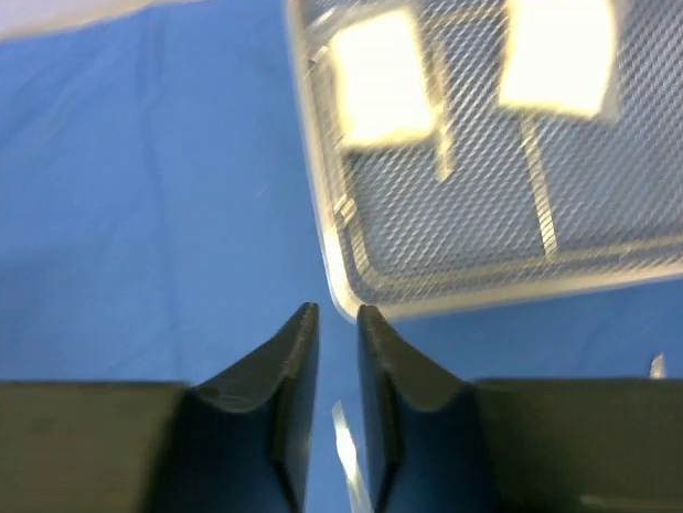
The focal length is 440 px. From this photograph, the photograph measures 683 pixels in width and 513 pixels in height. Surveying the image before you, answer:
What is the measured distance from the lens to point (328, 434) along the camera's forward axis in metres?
0.342

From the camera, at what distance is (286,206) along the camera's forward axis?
1.155ft

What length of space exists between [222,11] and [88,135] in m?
0.157

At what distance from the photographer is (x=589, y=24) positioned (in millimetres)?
323

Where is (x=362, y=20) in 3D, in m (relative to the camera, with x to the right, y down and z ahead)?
(0.016, -0.181, 0.328)

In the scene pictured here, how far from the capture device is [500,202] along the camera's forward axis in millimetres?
335

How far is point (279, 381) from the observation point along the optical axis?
8.0 cm

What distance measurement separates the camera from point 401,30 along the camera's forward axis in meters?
0.324

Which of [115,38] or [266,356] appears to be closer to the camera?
[266,356]

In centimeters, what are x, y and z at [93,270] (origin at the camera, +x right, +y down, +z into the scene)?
(-21.2, 1.2, 36.7)

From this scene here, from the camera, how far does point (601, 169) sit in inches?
13.00

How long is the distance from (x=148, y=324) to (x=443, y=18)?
13.64 inches

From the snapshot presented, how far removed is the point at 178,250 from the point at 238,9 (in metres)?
0.210

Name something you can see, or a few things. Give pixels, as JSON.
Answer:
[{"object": "tray", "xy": [332, 270]}]

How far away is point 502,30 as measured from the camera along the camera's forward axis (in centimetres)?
33.7

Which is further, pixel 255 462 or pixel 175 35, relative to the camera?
pixel 175 35

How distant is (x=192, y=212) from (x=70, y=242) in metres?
0.113

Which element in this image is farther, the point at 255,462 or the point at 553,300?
the point at 553,300
